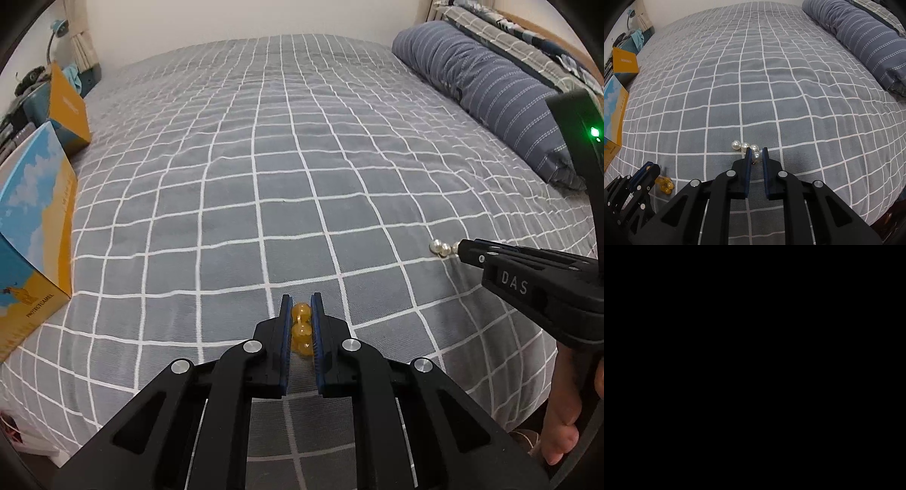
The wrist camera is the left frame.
Q: The grey checked bedspread located at x=264, y=169 is how far from the camera?
A) 21 cm B) 10 cm
A: A)
Q: Give me the depth of the pearls located at x=440, y=247.
A) 11 cm B) 17 cm
A: B)
Q: Roughly how much farther back than the point at x=216, y=328 is the point at x=404, y=142?
A) 50 cm B) 32 cm C) 13 cm D) 21 cm
A: C)
Q: Measure the point at x=404, y=142 to the grey checked bedspread located at x=264, y=169, straight line.
A) 20 cm B) 29 cm
A: A)
Q: need distance the point at x=360, y=237 to the pearls located at x=440, y=247
A) 7 cm B) 11 cm
A: A)
